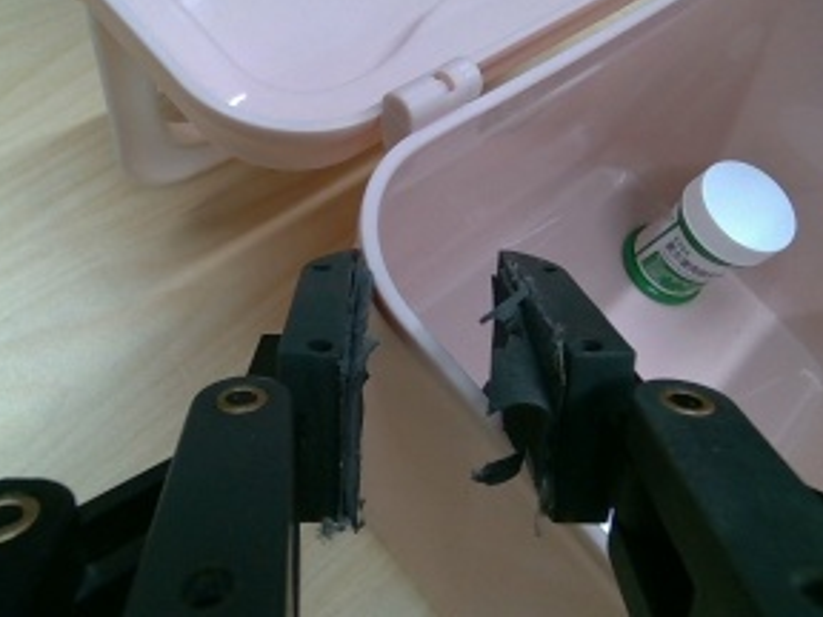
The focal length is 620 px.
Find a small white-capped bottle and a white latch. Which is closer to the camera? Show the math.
Small white-capped bottle: pixel (727, 227), depth ≈ 22.5 cm
White latch: pixel (415, 104), depth ≈ 9.7 cm
Compare the depths: 9.7 < 22.5
Closer to the camera: white latch
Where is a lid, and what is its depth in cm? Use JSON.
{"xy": [278, 24], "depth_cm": 16.3}
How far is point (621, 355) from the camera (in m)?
0.074
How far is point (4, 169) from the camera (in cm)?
22.6
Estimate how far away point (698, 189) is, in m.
0.232
